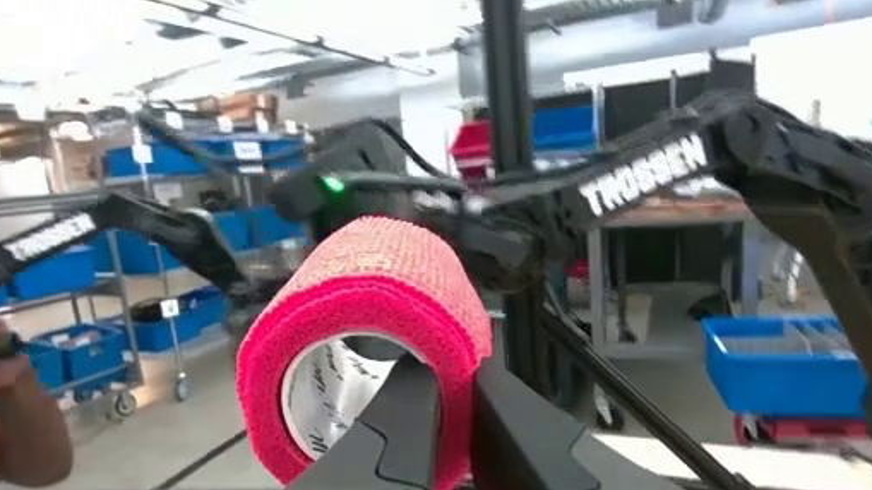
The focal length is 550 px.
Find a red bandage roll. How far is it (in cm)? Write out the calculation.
Pixel: (377, 286)
Opposite edges: (242, 343), (479, 361)
Size in the image = √((479 - 242)² + (361 - 343)²) = 238 px
Real size ≈ 4.2 cm
Distance = focal length × real size / size in the image = 550 × 4.2 / 238 = 9.7 cm
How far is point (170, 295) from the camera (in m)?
3.503
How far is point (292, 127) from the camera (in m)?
4.290
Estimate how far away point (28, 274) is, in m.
2.757
